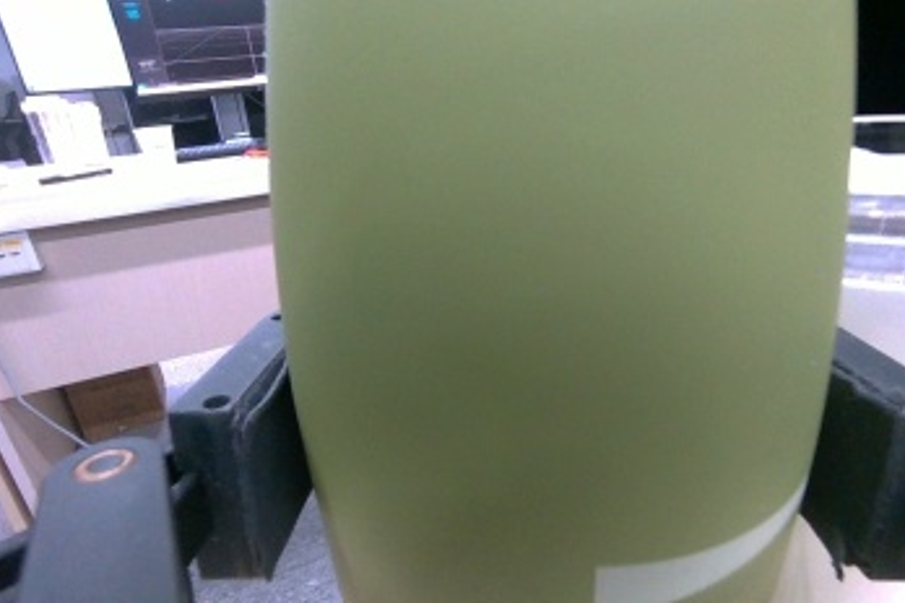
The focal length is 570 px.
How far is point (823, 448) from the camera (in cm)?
7.9
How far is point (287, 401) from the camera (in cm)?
7.8
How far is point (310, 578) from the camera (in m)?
1.185
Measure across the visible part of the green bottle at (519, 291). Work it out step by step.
Real span ≈ 6.1 cm
Endpoints: (282, 291), (836, 291)
Span in pixels = 836 - 282 = 554 px
